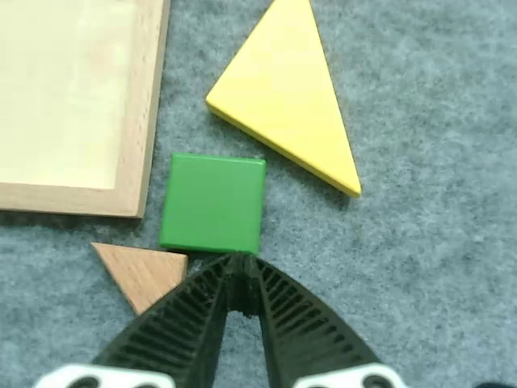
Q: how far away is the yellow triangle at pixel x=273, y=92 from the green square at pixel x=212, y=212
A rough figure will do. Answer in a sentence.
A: Going straight from the green square at pixel x=212, y=212 to the yellow triangle at pixel x=273, y=92 covers 5 cm.
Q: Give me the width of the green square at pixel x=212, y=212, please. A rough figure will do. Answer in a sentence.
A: The real width of the green square at pixel x=212, y=212 is roughly 3 cm.
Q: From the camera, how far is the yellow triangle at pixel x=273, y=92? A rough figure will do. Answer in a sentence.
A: The photo places the yellow triangle at pixel x=273, y=92 at a depth of 14 cm.
